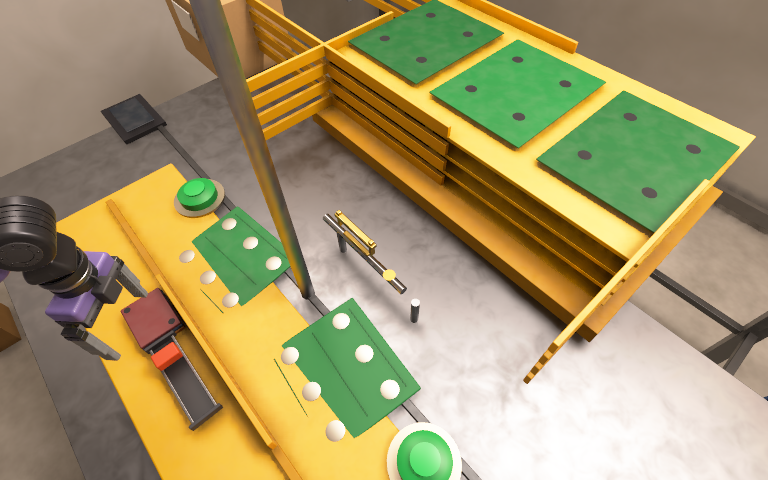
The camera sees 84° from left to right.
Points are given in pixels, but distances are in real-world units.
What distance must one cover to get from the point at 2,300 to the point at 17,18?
136.7 cm

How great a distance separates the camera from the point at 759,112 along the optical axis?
197.4 centimetres

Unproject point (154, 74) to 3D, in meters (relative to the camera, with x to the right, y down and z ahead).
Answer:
(-1.416, -1.021, 2.616)

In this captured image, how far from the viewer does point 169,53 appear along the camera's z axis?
260.0cm

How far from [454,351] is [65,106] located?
2618 mm

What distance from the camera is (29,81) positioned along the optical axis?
7.279 feet

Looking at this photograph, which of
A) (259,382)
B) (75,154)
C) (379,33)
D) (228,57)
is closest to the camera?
(228,57)

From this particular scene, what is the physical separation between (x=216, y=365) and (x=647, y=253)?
92.8cm

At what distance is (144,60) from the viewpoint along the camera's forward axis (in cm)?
252.9

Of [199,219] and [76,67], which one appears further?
[76,67]

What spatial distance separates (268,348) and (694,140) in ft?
3.699

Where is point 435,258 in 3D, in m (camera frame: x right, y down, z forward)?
(0.140, 0.050, 1.157)

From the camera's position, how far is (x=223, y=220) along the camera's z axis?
123.0 cm

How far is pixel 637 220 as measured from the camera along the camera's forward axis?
0.876 meters

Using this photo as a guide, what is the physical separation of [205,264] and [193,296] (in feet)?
0.319

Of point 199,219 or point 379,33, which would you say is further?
point 379,33

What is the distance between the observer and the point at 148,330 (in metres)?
1.006

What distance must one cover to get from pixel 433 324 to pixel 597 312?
37.6cm

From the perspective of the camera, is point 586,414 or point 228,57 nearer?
point 228,57

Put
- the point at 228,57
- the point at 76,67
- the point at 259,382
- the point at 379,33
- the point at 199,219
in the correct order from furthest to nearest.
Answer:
the point at 76,67, the point at 379,33, the point at 199,219, the point at 259,382, the point at 228,57

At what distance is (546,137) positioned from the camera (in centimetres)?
105.2

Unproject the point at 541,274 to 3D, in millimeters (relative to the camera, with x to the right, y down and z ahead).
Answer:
(382, 84, 1028)

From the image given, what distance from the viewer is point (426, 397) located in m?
0.944
